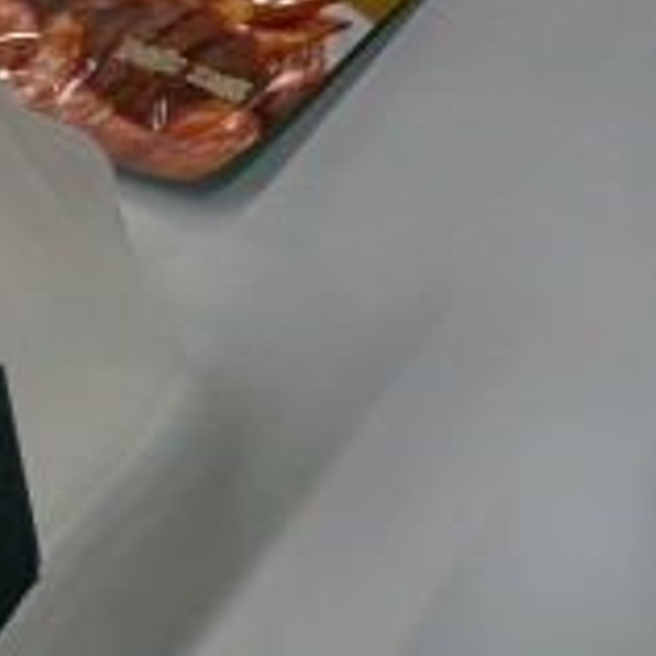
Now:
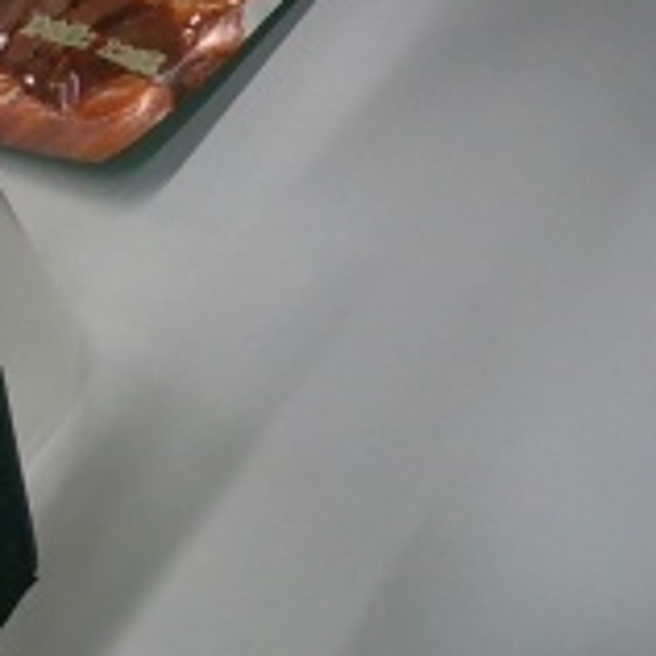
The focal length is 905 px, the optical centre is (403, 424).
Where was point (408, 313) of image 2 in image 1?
[481, 338]
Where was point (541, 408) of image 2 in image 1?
[608, 434]
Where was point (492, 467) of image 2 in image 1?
[560, 486]
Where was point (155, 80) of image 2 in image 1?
[241, 106]
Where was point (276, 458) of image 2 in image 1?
[354, 469]
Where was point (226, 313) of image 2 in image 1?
[306, 330]
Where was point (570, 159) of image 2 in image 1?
[637, 200]
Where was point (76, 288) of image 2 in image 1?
[163, 300]
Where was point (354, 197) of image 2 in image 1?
[430, 226]
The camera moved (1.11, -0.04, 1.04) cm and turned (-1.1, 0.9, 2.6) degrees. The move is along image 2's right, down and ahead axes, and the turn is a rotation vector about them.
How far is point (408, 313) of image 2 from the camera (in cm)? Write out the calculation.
In image 1: (481, 338)
Lens distortion: small
Without the rotation = (481, 338) rotated by (1.1, -0.9, -2.6) degrees = (462, 317)
Parallax in x = 462 - 408 = 54 px
Pixels from centre = 462 - 403 = 59 px
Depth = (focal length * move right - pixels from centre * move ahead) / parallax = (905 * 1.11 - 59 * 1.04) / 54 = (1004.55 - 61.36) / 54 = 943.19 / 54 = 17.5 cm
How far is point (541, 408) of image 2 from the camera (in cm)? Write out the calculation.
In image 1: (608, 434)
Lens distortion: small
Without the rotation = (608, 434) rotated by (1.1, -0.9, -2.6) degrees = (593, 408)
Parallax in x = 593 - 541 = 52 px
Pixels from centre = 593 - 403 = 190 px
Depth = (focal length * move right - pixels from centre * move ahead) / parallax = (905 * 1.11 - 190 * 1.04) / 52 = (1004.55 - 197.6) / 52 = 806.95 / 52 = 15.5 cm
